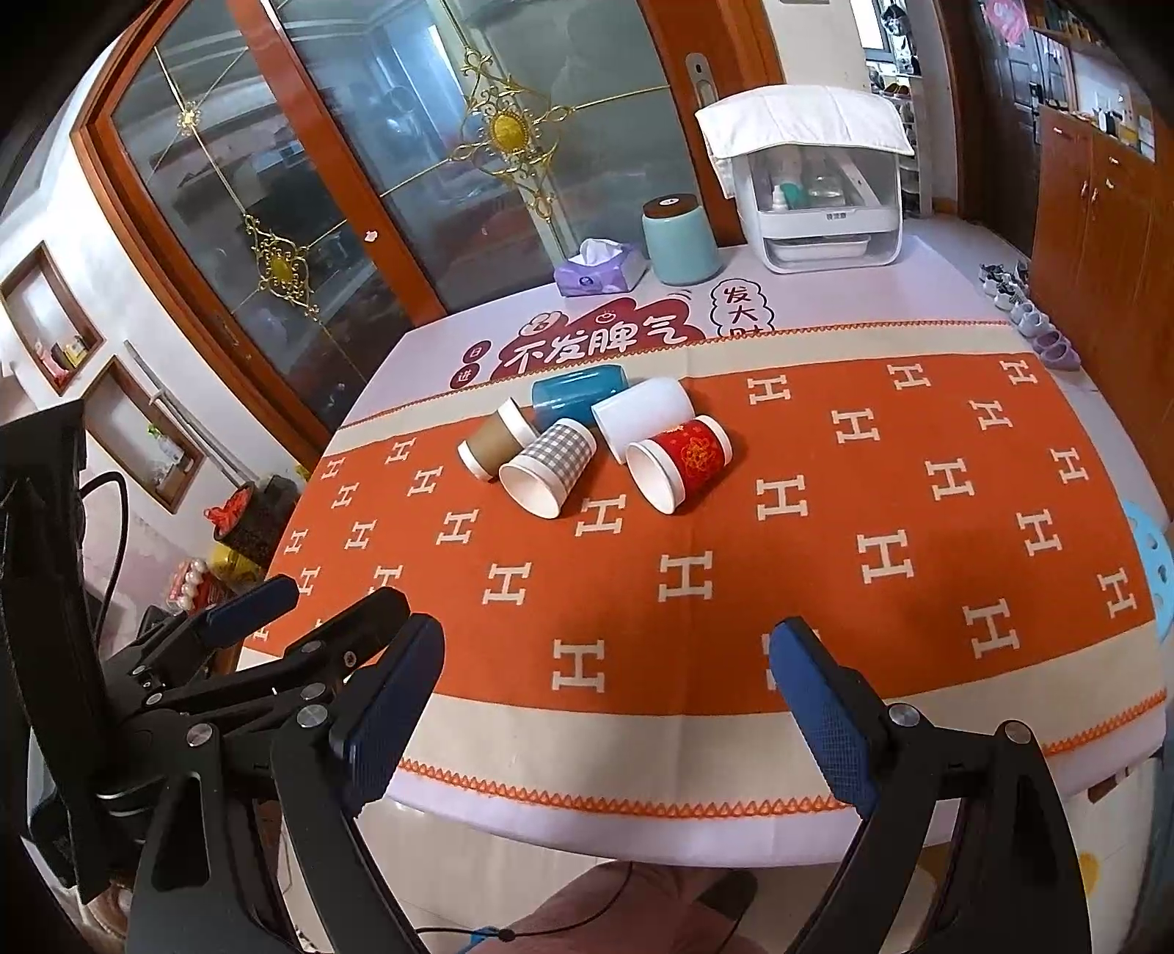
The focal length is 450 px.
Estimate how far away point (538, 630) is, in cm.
39.8
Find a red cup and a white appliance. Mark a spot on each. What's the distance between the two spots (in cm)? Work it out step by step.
Red cup: pixel (670, 465), depth ≈ 38.1 cm
White appliance: pixel (805, 160), depth ≈ 47.0 cm
Difference in the image plane ≈ 53.0 cm
Depth difference = 47.0 - 38.1 = 8.9 cm
Straight-line distance = √(difference in the image plane² + depth difference²) = √(53.0² + 8.9²) = 53.7 cm
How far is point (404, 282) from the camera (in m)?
0.85
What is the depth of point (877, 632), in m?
0.30
